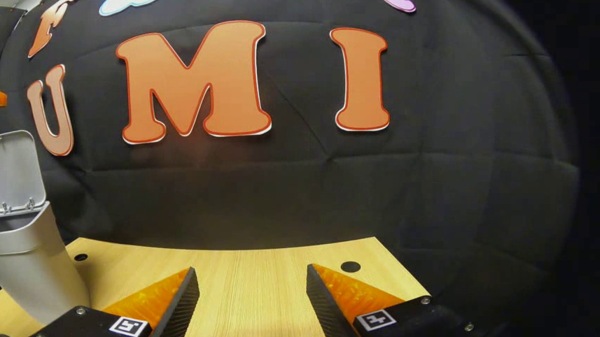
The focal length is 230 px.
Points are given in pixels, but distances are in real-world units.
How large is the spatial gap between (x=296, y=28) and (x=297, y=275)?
68.4 cm

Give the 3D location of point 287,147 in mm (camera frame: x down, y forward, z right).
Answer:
(-55, 521, -28)

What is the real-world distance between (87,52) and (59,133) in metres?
0.290

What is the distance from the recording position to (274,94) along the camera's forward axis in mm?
478

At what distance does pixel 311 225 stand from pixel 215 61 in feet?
1.752

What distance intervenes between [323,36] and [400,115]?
0.306 meters

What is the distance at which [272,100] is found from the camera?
481 mm

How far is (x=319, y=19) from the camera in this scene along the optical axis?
17.97 inches

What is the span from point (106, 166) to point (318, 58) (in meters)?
0.632

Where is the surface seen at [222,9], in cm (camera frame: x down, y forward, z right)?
(-44.7, 39.4, -15.2)

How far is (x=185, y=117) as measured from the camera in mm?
440

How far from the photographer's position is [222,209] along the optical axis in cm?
53.9

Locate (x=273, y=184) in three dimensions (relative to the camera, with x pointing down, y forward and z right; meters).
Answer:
(0.046, 0.544, -0.064)

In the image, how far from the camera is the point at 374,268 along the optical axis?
1.718ft

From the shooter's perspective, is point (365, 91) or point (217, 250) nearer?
point (365, 91)

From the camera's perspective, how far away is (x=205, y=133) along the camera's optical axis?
1.523ft

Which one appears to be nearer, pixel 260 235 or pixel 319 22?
pixel 319 22

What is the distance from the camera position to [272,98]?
48.0cm

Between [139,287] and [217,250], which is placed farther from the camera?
[217,250]

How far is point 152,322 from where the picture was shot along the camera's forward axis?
2.44 inches

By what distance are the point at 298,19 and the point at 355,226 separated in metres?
0.661
